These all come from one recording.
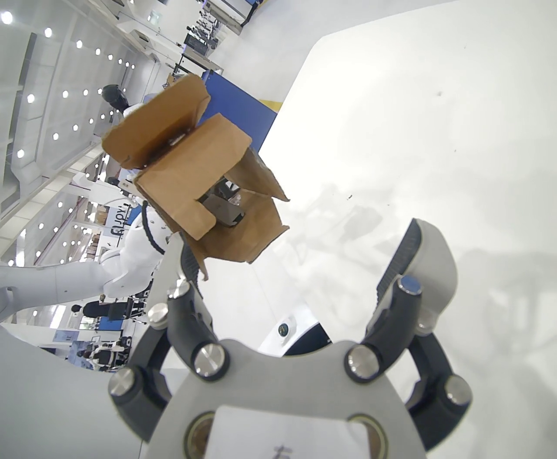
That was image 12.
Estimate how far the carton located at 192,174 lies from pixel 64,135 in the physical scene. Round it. 286 in
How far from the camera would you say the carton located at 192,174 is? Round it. 6 in
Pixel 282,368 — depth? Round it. 2 in
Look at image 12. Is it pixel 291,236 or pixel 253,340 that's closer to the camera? pixel 291,236
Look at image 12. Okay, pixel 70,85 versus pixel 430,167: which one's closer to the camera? pixel 430,167
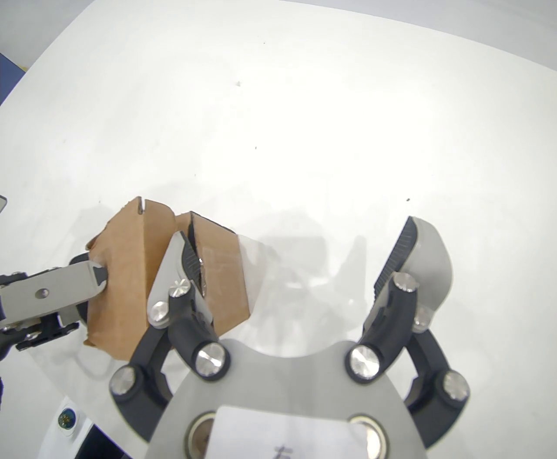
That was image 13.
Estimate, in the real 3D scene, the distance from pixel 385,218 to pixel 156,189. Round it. 10 in
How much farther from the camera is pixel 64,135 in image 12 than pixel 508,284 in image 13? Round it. 175 in
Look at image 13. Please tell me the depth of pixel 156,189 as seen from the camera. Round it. 9 in
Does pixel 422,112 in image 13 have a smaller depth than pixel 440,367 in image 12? no
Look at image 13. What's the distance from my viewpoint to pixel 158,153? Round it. 10 in
